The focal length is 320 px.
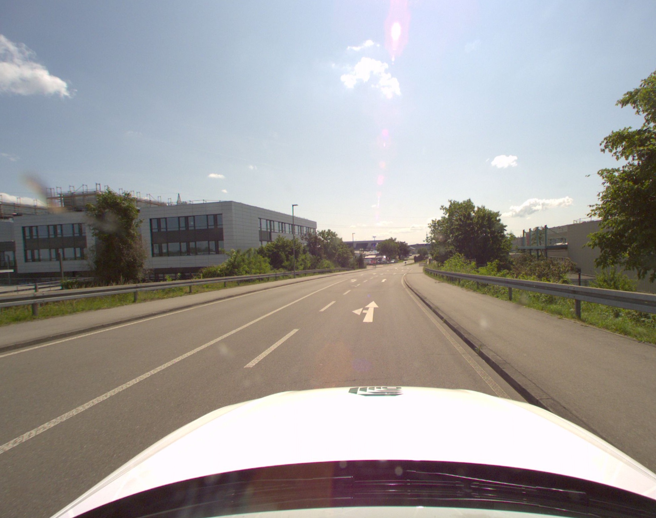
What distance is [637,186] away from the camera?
657 centimetres

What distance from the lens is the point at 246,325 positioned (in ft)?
28.1

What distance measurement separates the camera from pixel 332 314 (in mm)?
9887

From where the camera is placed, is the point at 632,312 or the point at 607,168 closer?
the point at 632,312

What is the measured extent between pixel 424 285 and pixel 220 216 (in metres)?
43.9

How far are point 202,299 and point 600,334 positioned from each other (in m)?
14.2

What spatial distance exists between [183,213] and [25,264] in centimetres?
3494

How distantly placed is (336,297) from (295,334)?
778 cm

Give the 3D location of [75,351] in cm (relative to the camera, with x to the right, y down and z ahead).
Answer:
(-457, 169, 660)

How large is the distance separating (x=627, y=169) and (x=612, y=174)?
540 mm

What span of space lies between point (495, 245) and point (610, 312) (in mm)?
24109

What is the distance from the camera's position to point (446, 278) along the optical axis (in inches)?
865

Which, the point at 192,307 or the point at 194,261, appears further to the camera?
the point at 194,261

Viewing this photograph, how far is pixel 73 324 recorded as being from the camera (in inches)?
363

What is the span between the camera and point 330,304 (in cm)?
1254

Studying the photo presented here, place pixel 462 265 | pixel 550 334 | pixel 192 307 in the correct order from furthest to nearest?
pixel 462 265
pixel 192 307
pixel 550 334

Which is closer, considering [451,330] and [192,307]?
[451,330]

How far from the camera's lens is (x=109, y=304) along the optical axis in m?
13.8

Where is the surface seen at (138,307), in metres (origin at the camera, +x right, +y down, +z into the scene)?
(-6.70, 1.75, 12.65)

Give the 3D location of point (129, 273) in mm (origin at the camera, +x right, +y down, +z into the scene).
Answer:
(-10037, 748, 18150)

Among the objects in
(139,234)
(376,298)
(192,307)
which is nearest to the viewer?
(192,307)

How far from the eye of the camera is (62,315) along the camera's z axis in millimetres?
10989

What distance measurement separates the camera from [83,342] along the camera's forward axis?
287 inches
